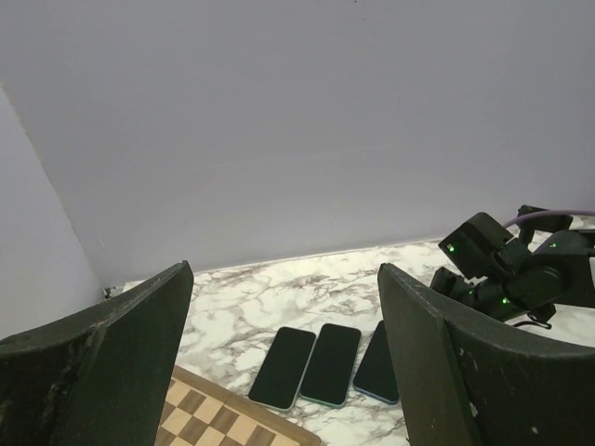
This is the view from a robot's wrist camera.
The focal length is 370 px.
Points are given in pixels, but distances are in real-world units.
The distance of the spot at (350, 403) from the spot at (217, 381) is about 21 cm.
The distance from the camera to the spot at (217, 381) exceeds that to the spot at (429, 324) by 48 cm.
The picture puts the spot at (461, 116) at a depth of 72 cm.
In this image, the depth of the spot at (429, 148) is roughly 75 cm.
distance from the spot at (353, 309) to the spot at (429, 324) is roughly 61 cm
